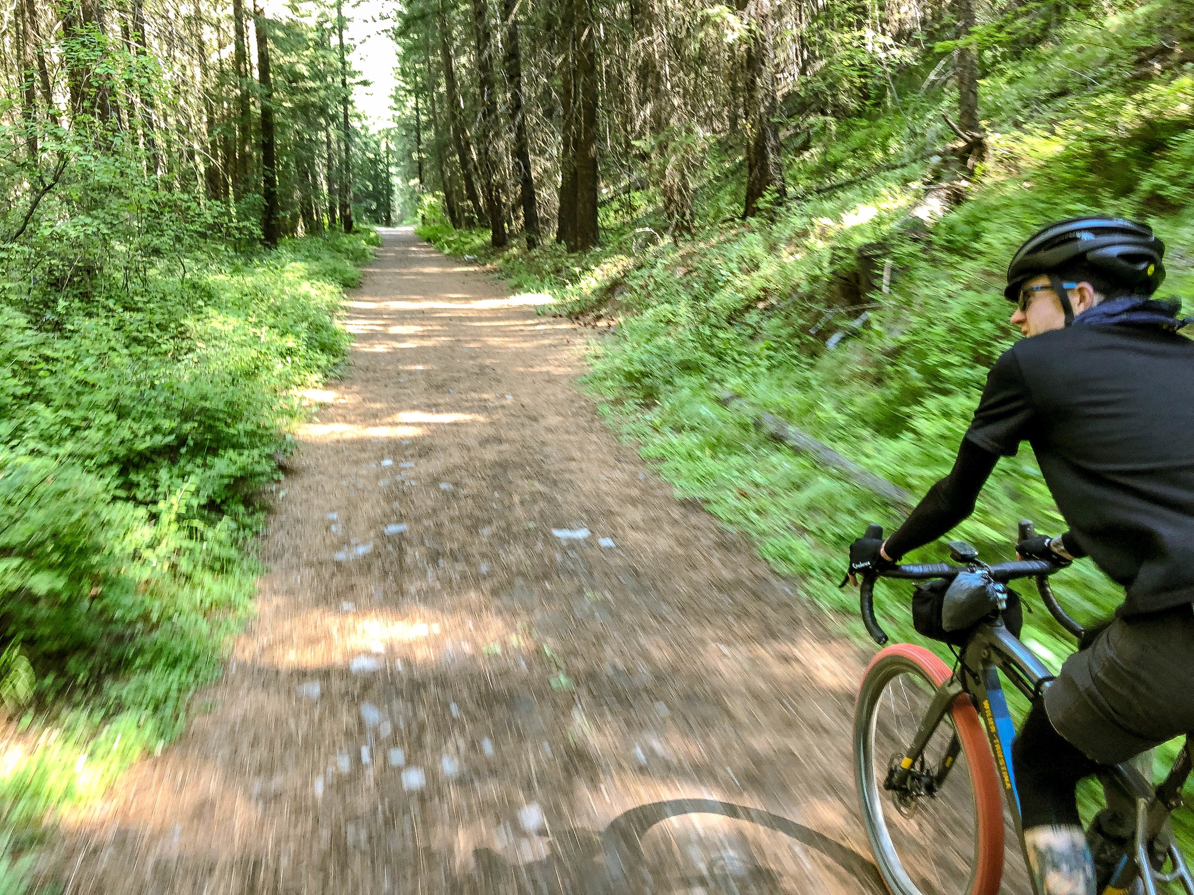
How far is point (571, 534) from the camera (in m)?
5.66
